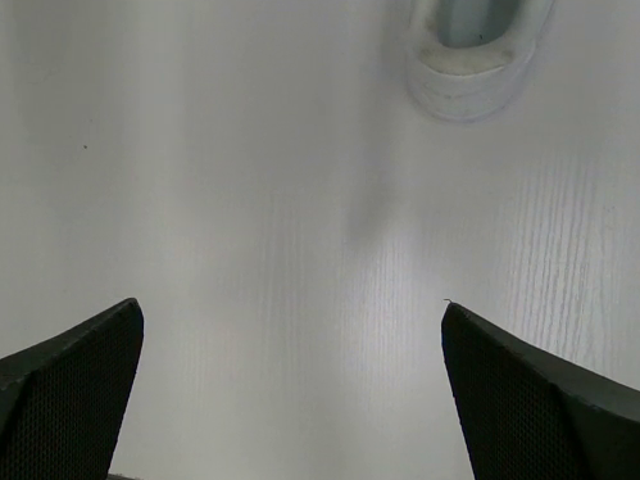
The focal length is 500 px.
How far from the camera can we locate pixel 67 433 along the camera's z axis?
97mm

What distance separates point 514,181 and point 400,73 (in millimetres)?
107

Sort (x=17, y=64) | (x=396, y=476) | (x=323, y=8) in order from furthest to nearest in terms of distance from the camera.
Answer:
(x=17, y=64) → (x=396, y=476) → (x=323, y=8)

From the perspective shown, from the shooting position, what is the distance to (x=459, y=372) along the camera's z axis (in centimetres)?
13.2

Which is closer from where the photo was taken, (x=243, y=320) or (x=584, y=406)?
(x=584, y=406)

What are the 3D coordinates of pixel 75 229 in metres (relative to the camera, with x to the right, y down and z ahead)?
(-0.214, -0.009, 0.428)

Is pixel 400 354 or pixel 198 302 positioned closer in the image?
pixel 400 354

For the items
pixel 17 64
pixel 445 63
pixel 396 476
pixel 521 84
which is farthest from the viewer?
pixel 17 64

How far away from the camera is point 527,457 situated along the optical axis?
0.094m

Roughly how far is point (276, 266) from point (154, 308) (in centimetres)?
11.6

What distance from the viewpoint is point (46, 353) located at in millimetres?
97

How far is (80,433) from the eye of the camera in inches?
4.06

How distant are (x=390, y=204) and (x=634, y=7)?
19.1 cm

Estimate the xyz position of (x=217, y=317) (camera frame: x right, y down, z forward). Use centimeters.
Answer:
(-8.4, 6.3, 40.5)

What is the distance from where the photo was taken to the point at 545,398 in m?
0.087

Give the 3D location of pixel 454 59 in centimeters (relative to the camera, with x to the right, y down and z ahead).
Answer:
(6.3, -8.5, 23.9)

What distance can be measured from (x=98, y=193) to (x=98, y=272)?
69 millimetres

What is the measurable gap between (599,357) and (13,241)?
1.593 feet

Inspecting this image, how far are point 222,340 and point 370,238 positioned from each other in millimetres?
147

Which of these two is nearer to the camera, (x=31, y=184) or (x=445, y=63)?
(x=445, y=63)

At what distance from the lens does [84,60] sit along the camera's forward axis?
408mm

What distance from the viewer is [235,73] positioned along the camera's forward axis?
379 mm

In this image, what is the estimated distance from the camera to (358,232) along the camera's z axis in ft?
1.215
